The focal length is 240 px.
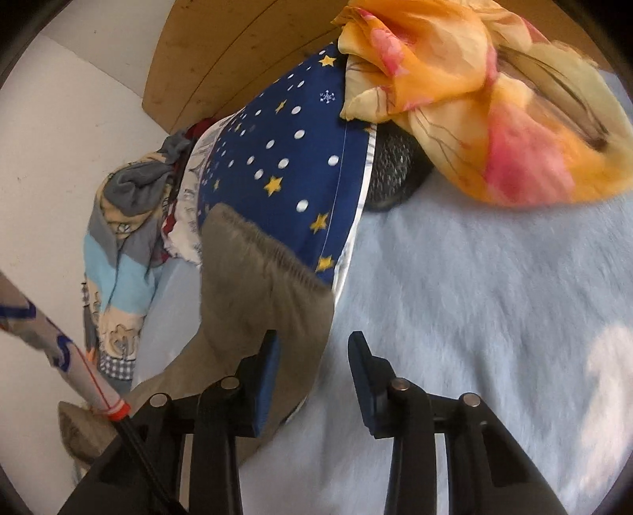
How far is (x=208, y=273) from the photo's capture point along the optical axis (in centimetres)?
19.5

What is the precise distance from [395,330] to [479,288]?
65mm

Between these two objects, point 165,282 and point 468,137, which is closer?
point 468,137

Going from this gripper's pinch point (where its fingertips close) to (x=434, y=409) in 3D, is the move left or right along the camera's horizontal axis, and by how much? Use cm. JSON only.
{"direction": "right", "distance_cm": 3.9}

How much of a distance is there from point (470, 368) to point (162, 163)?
711mm

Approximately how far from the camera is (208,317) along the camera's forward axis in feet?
0.69

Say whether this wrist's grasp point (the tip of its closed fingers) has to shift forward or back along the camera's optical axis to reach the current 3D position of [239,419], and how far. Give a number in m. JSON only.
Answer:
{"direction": "back", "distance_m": 0.067}

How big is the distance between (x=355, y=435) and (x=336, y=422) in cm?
2.0

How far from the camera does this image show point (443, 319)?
0.465 feet

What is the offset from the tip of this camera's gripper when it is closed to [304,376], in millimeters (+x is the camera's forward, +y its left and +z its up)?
(34, 7, -37)

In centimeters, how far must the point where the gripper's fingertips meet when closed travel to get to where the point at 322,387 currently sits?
7.3

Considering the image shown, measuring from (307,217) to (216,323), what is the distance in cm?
12.4

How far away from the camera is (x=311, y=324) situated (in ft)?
0.53

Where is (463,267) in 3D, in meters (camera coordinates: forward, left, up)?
(0.147, -0.105, 0.004)

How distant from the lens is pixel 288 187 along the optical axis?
0.572ft

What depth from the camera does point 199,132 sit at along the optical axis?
0.52 metres

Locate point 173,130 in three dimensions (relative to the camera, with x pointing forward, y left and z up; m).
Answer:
(0.719, 0.543, 0.555)

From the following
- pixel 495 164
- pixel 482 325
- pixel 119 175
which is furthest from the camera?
pixel 119 175

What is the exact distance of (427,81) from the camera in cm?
10.4

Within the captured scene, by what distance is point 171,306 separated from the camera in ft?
1.53

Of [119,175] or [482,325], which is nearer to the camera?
[482,325]

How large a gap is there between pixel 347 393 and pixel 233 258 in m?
0.13

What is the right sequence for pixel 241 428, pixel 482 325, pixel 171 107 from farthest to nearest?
pixel 171 107, pixel 482 325, pixel 241 428

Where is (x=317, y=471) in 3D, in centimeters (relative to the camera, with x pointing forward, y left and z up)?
(14.2, -0.4, -15.3)

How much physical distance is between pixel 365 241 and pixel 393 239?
0.03m

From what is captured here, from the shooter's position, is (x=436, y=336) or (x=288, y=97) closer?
(x=436, y=336)

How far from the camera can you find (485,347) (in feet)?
0.38
